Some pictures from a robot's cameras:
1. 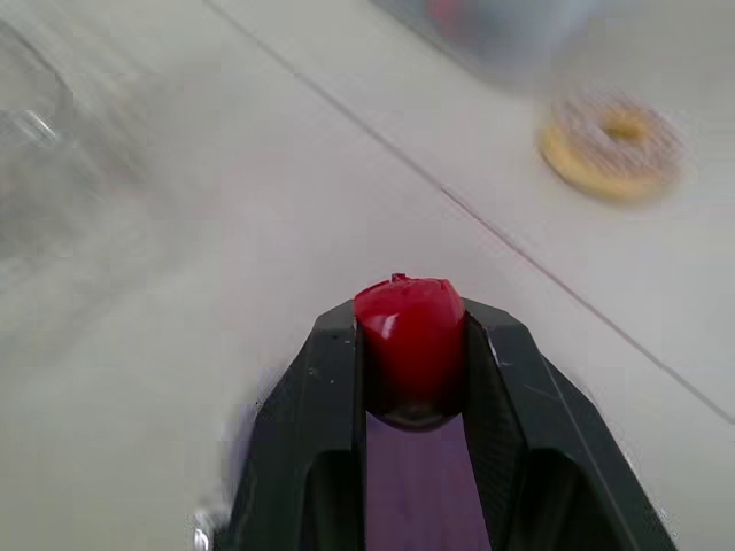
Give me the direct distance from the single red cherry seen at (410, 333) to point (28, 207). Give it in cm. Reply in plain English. Measured in 3D, the distance from the single red cherry seen at (410, 333) to point (28, 207) is 30.2 cm.
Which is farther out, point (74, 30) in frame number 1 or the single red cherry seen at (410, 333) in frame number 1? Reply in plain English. Of point (74, 30) in frame number 1 and the single red cherry seen at (410, 333) in frame number 1, the camera is farther from point (74, 30) in frame number 1.
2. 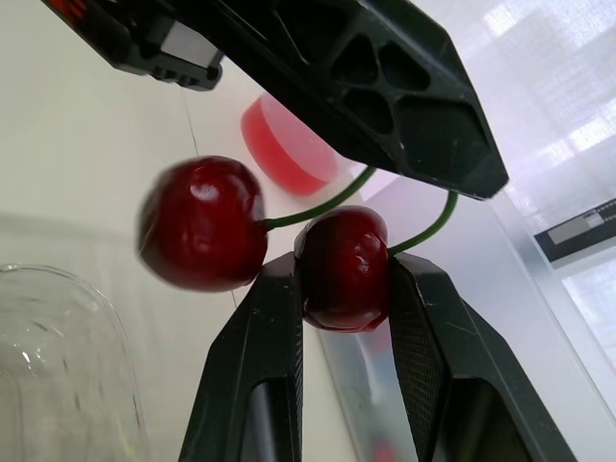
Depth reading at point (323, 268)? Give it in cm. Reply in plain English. Point (323, 268) appears at a camera distance of 8.7 cm.
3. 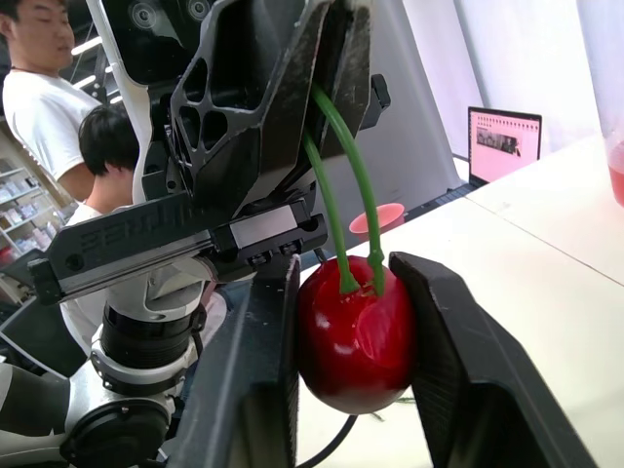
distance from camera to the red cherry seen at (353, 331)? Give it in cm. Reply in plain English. The camera depth at the red cherry seen at (353, 331) is 7.0 cm.
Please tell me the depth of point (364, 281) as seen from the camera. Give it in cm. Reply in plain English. The estimated depth of point (364, 281) from the camera is 7.7 cm.
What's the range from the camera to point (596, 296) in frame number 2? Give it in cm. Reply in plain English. The camera is separated from point (596, 296) in frame number 2 by 60.7 cm.
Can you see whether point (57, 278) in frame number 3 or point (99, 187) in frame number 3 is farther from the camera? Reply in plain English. Looking at point (57, 278) in frame number 3 and point (99, 187) in frame number 3, the one further back is point (99, 187) in frame number 3.
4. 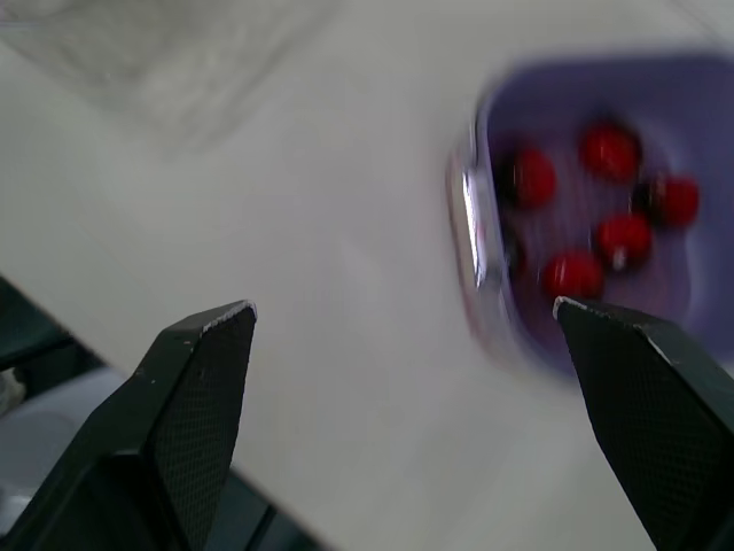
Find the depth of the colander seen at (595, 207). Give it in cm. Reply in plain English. The distance between the lens and the colander seen at (595, 207) is 24.8 cm.
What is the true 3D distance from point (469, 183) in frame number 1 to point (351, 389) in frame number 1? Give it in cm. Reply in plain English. In the real scene, point (469, 183) in frame number 1 and point (351, 389) in frame number 1 are separated by 26.9 cm, point to point.
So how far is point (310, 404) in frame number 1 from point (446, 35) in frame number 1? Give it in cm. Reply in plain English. Point (310, 404) in frame number 1 and point (446, 35) in frame number 1 sit about 35.8 cm from each other.
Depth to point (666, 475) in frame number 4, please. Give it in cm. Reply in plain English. Judging by eye, point (666, 475) in frame number 4 is 6.6 cm from the camera.
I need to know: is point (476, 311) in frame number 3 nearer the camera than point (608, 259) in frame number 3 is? Yes
